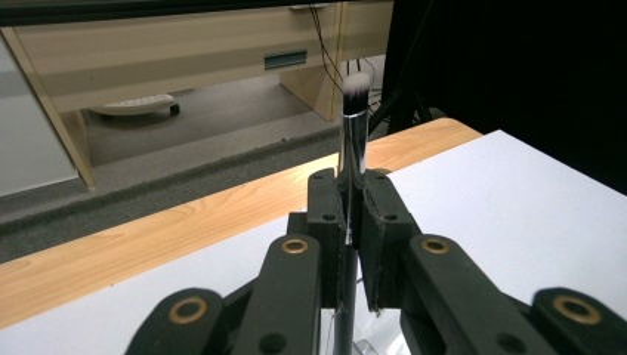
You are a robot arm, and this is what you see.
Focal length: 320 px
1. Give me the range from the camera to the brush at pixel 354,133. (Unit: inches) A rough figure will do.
3 inches
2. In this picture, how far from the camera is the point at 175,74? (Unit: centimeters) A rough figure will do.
122 centimeters
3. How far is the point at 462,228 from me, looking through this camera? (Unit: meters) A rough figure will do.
0.37 meters
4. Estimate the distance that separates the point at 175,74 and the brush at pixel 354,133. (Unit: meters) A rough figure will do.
1.31 meters
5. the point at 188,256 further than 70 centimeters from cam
no
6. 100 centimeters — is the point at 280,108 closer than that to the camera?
no
